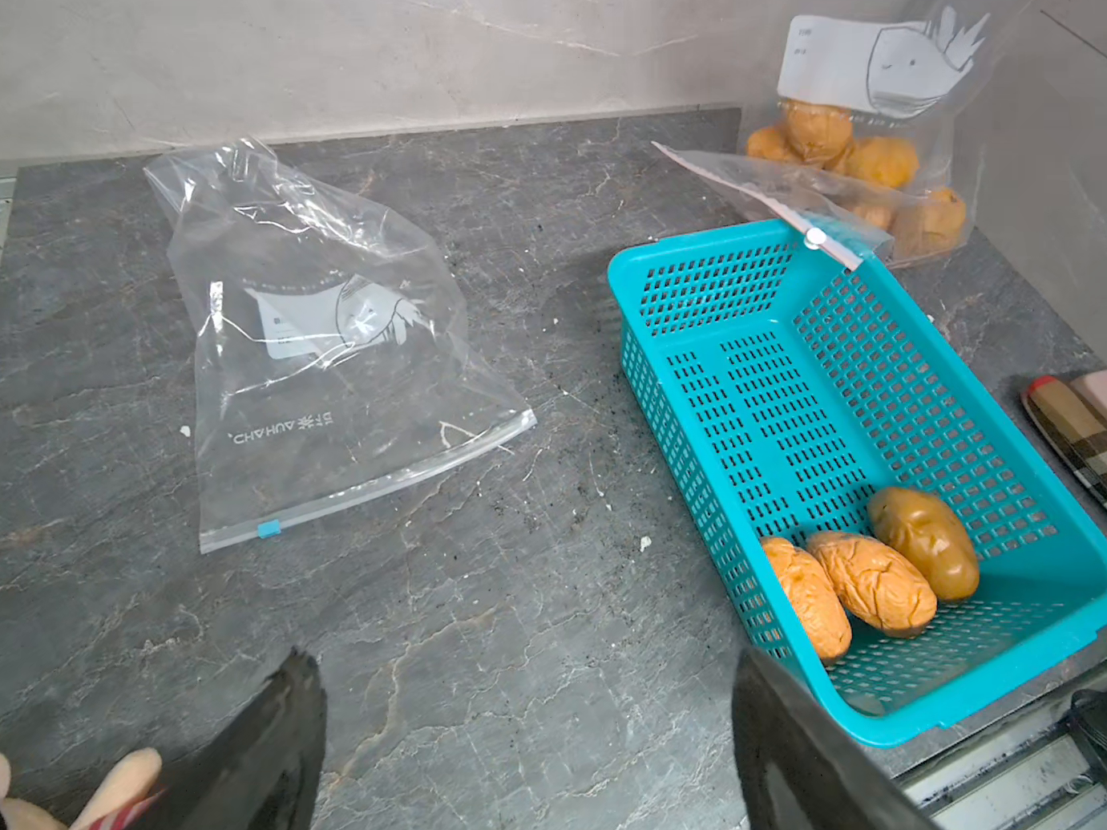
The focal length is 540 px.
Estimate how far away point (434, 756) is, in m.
0.344
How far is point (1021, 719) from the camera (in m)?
0.411
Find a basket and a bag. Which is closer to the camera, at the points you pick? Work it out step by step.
Basket: at (806, 393), depth ≈ 53.3 cm
Bag: at (346, 393), depth ≈ 46.1 cm
Compare the depths: 46.1 < 53.3
Answer: bag
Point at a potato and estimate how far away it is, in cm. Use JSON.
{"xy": [912, 516], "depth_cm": 42.2}
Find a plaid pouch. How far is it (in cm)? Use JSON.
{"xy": [1088, 443], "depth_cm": 51.4}
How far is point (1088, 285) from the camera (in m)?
0.677
